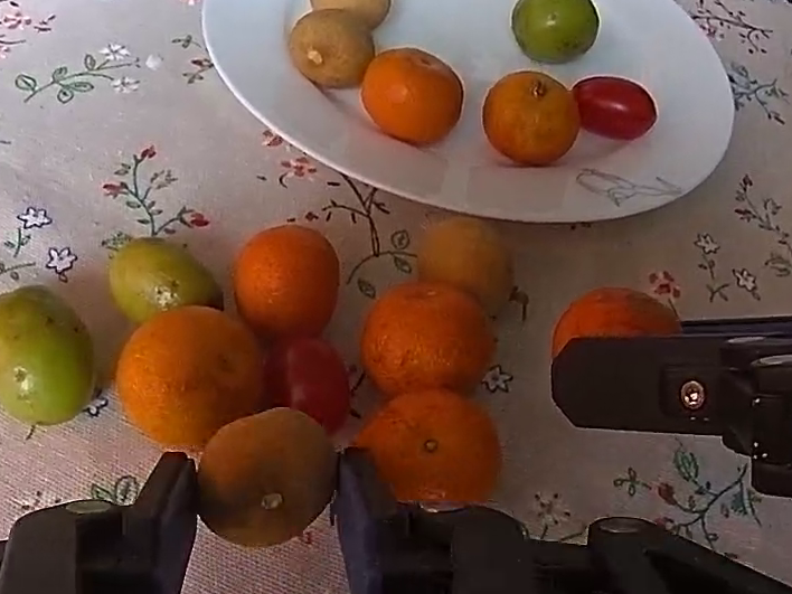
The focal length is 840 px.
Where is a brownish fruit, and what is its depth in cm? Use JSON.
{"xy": [265, 477], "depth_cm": 14.3}
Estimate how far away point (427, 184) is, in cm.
24.2
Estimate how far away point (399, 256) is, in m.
0.24
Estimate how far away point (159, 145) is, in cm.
26.7
